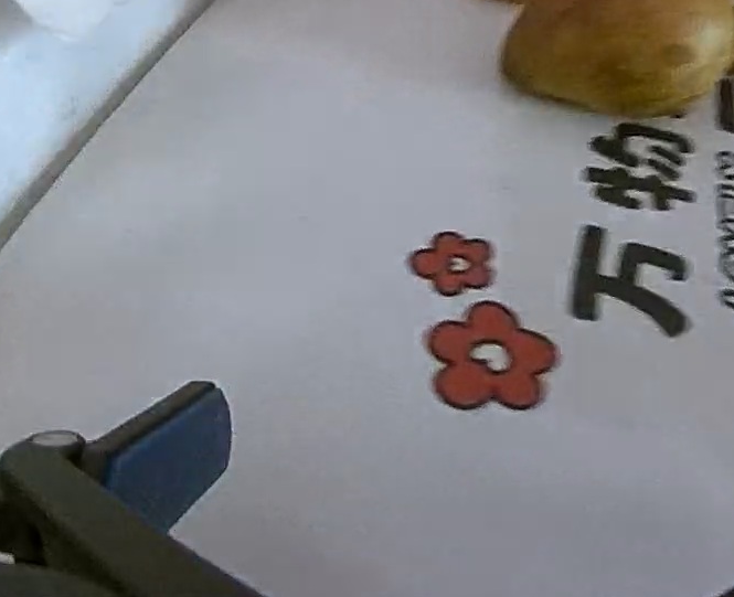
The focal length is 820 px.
> What's the distance to the point at [661, 117] from the camera position? A rough figure will do.
~10 in
> What is the Euclidean distance between the point at [77, 340] and the point at [584, 382]? A rough figure will do.
~5 in
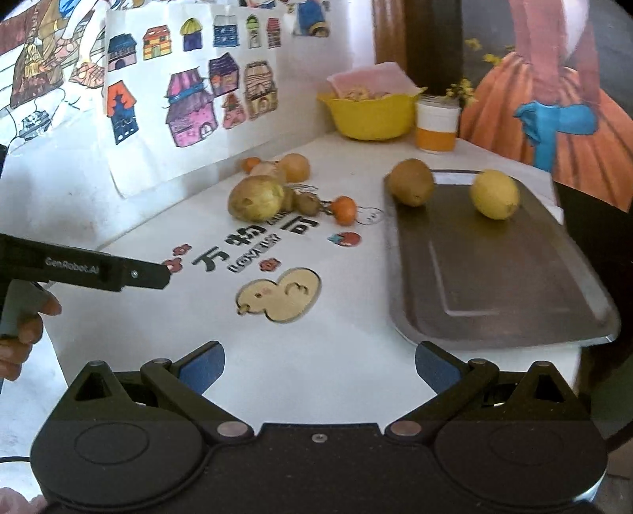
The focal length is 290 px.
> What's the distance to the point at [486, 237] from the camera position? A rough figure will do.
~11 in
> What is the Euclidean distance between the point at [178, 138] and the point at [486, 237]? A rough figure will do.
~16 in
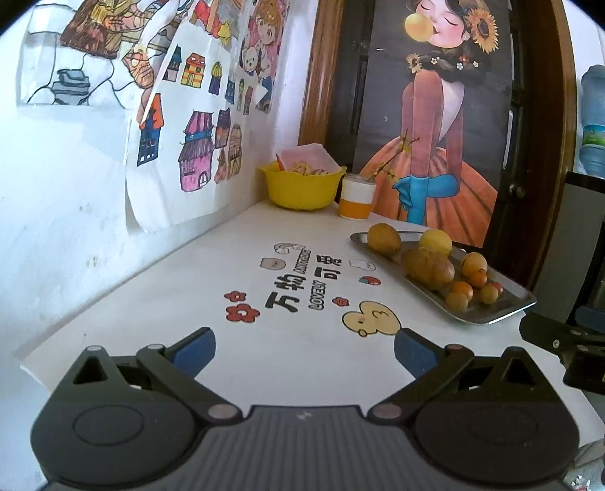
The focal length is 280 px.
> What's the distance to the point at [490, 332] from the camera position? A rough figure will do.
~10 in
> What is the Euclidean distance between the point at [490, 332] and the point at [473, 141]? A rough figure will do.
~36 in
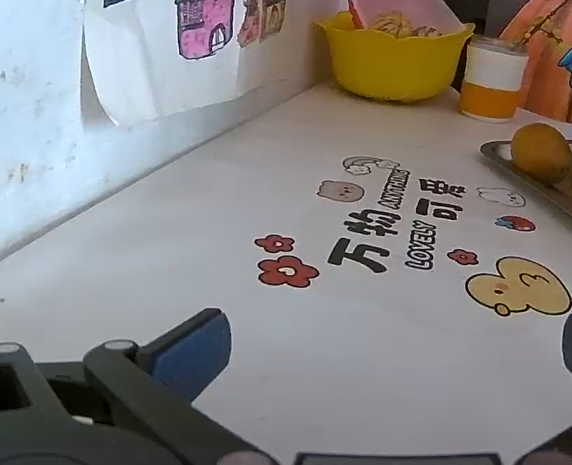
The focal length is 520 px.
> What's the distance to the point at [281, 230] from the camera position? A rough figure will do.
~12 in
> What is the Euclidean distance between the point at [549, 206] and the point at [327, 286]? A rough figure will do.
~9 in
